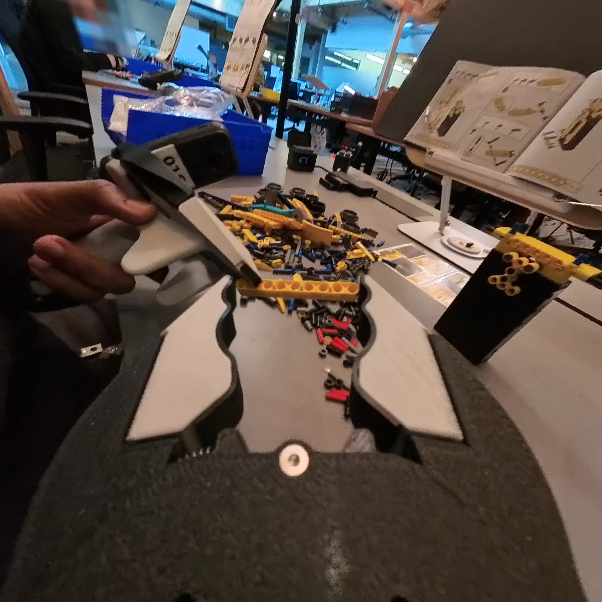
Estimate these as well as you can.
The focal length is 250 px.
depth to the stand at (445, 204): 50.1 centimeters
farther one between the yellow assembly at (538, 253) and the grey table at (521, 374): The grey table
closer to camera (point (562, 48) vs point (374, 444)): Point (374, 444)
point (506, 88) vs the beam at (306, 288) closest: The beam at (306, 288)
